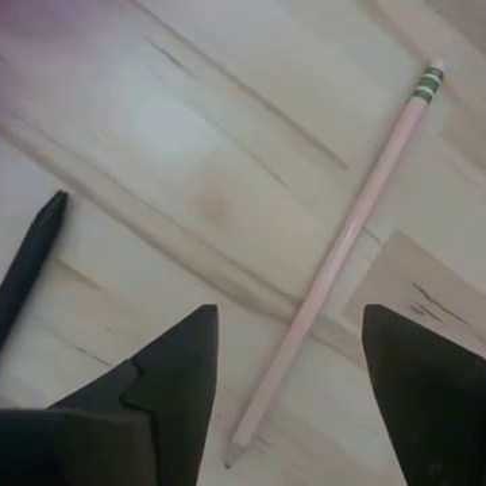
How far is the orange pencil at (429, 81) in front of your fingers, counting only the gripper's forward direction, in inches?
About 4.0 in
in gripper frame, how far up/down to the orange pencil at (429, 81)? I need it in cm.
Up: 5.6 cm
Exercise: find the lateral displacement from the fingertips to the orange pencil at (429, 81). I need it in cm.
Right: 6.6 cm
